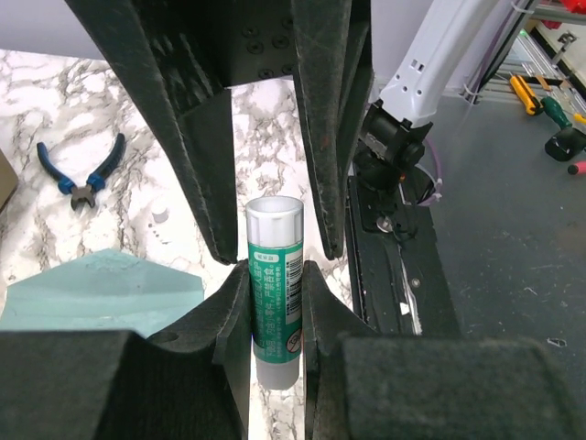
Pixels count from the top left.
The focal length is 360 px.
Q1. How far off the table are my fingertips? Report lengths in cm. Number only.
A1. 29.4

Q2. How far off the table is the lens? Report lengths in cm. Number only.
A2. 42.7

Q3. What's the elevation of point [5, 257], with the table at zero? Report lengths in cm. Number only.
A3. 0.0

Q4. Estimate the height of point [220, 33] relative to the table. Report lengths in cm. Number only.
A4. 35.7

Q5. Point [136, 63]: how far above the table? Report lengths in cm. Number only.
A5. 36.7

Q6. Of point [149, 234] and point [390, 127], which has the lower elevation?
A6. point [149, 234]

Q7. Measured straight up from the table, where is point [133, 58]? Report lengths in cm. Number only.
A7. 36.8

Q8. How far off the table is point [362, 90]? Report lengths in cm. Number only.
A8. 34.7

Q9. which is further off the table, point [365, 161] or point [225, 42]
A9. point [225, 42]

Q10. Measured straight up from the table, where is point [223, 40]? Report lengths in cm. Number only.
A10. 35.4

